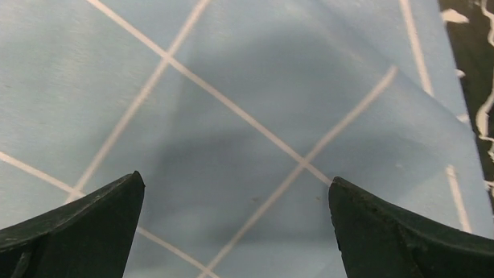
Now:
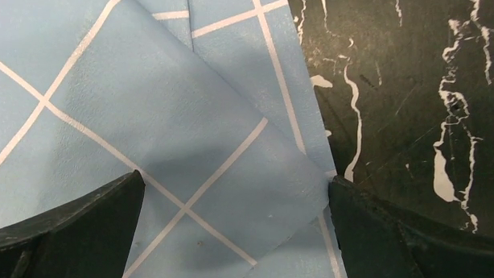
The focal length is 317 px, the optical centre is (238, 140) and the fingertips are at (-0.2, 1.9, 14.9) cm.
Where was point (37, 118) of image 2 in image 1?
[160, 75]
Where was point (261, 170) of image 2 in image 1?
[388, 119]
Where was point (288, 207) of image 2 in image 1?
[415, 156]
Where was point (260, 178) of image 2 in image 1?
[386, 127]
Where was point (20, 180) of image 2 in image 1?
[144, 136]
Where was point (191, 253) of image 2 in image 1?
[308, 209]
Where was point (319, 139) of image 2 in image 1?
[449, 82]
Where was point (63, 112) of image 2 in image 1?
[186, 67]
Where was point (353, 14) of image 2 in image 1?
out of view
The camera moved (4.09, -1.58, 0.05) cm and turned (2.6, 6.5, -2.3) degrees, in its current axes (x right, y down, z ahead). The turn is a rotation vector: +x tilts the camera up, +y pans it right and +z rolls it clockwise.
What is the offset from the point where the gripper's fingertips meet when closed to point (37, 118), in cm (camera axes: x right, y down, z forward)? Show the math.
In image 1: (160, 75)
Lens distortion: small
Without the rotation = (160, 75) rotated by (-2.6, -6.5, 2.3) degrees = (124, 84)
Parallax in x = 124 - 37 = 87 px
Pixels from centre = 124 - 238 = -114 px
Depth = (focal length * move right - pixels from centre * move ahead) / parallax = (317 * 4.09 - (-114) * 0.05) / 87 = (1296.53 - (-5.7)) / 87 = 1302.23 / 87 = 15.0 cm
Right of the camera = (x - centre x) * depth / focal length = (37 - 238) * 15.0 / 317 = -9.5 cm
Down from the camera = (y - centre y) * depth / focal length = (118 - 140) * 15.0 / 317 = -1.0 cm
From the fingertips = (right, down, depth) - fingertips = (-9.5, -1.0, 15.0) - (-0.2, 1.9, 14.9) = (-9.3, -2.9, 0.1) cm
Between the fingers? no
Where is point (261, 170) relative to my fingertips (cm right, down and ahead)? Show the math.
In image 1: (388, 119)
Lens distortion: small
Without the rotation = (388, 119) rotated by (-2.6, -6.5, 2.3) degrees = (346, 139)
Parallax in x = 346 - 261 = 85 px
Pixels from centre = 346 - 238 = 108 px
Depth = (focal length * move right - pixels from centre * move ahead) / parallax = (317 * 4.09 - 108 * 0.05) / 85 = (1296.53 - 5.4) / 85 = 1291.13 / 85 = 15.2 cm
Right of the camera = (x - centre x) * depth / focal length = (261 - 238) * 15.2 / 317 = 1.1 cm
Down from the camera = (y - centre y) * depth / focal length = (170 - 140) * 15.2 / 317 = 1.4 cm
From the fingertips = (right, down, depth) - fingertips = (1.1, 1.4, 15.2) - (-0.2, 1.9, 14.9) = (1.3, -0.5, 0.3) cm
Between the fingers? maybe
